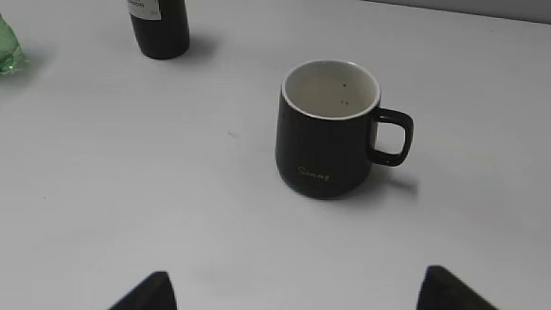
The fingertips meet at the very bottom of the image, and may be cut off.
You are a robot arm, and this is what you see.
Q: In the approach direction, what's the distance between the fingertips and the handle? Tell me briefly.
A: Around 0.264 meters forward.
Q: Tell me the sideways offset of the mug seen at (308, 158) relative to the end effector. Tell me briefly.
A: 0.011 meters right to line up with the mug.
Q: lateral offset of the handle from the end effector's fingertips. Answer in a sentence.
A: My estimate is 0.071 meters right.
Q: Say the depth of the mug. Tell me briefly.
A: 0.373 meters or so.
